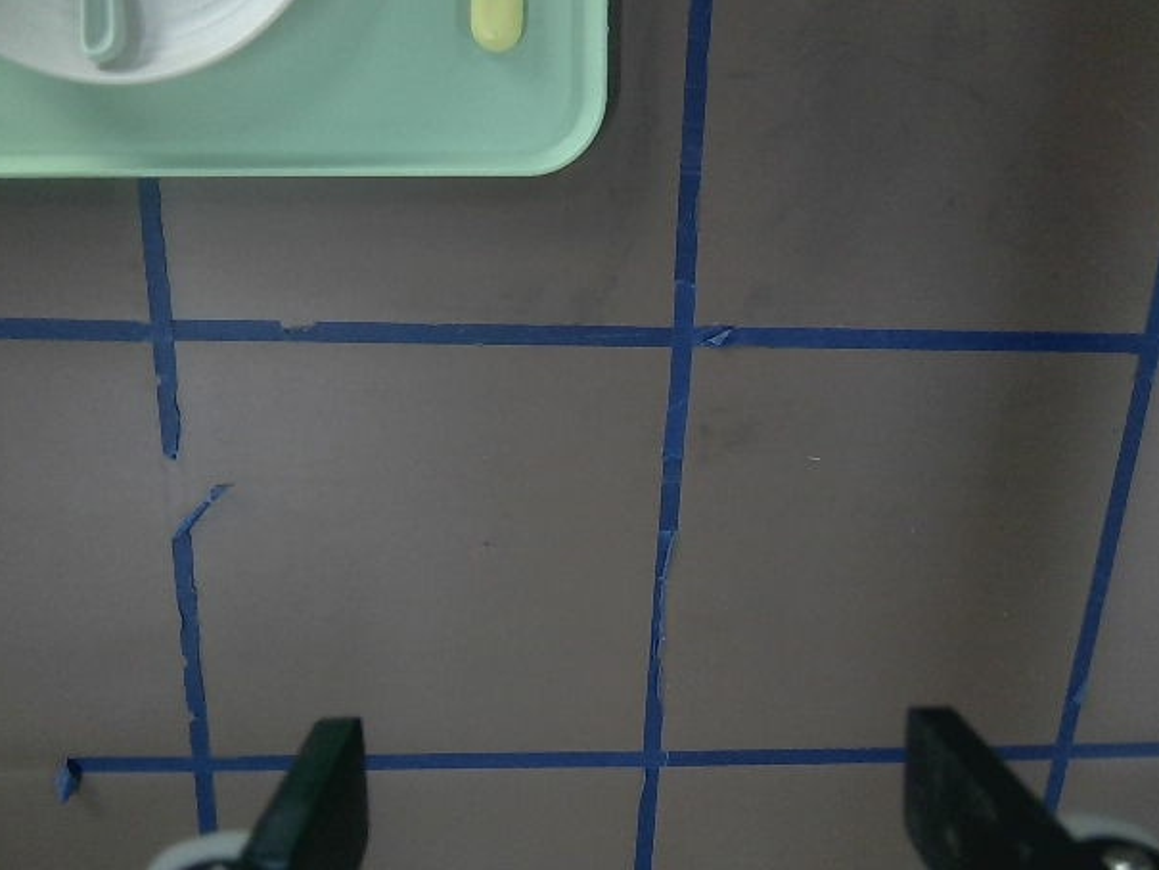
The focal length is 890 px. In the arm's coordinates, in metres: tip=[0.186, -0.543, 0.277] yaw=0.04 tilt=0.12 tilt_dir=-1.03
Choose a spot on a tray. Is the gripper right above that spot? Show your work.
Tray: at (370, 83)
Where the gripper would land: (558, 413)
Gap right in the image ≈ -0.078 m
Gap up in the image ≈ 0.150 m
Image right, in the arm's axes = (cos(yaw), sin(yaw)) = (cos(0.04), sin(0.04)) = (0.999, 0.040)
Image up, in the arm's axes = (-sin(yaw), cos(yaw)) = (-0.040, 0.999)
Move = gap right × image right + gap up × image up = -0.078 × (0.999, 0.040) + 0.150 × (-0.040, 0.999) = (-0.084, 0.147) m
New position = tip + move = (0.186, -0.543) + (-0.084, 0.147) = (0.102, -0.396) m
Distance to move = √((-0.084)² + 0.147²) = 0.169 m
Lined up (within 0.02 m)? 0.169 ≥ 0.02, so no
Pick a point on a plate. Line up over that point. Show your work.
Plate: at (200, 6)
Where the gripper would land: (558, 413)
Gap right in the image ≈ -0.145 m
Gap up in the image ≈ 0.181 m
Image right, in the arm's axes = (cos(yaw), sin(yaw)) = (cos(0.04), sin(0.04)) = (0.999, 0.040)
Image up, in the arm's axes = (-sin(yaw), cos(yaw)) = (-0.040, 0.999)
Move = gap right × image right + gap up × image up = -0.145 × (0.999, 0.040) + 0.181 × (-0.040, 0.999) = (-0.152, 0.175) m
New position = tip + move = (0.186, -0.543) + (-0.152, 0.175) = (0.034, -0.368) m
Distance to move = √((-0.152)² + 0.175²) = 0.232 m
Lined up before the move (within 0.02 m)? 0.232 ≥ 0.02, so no
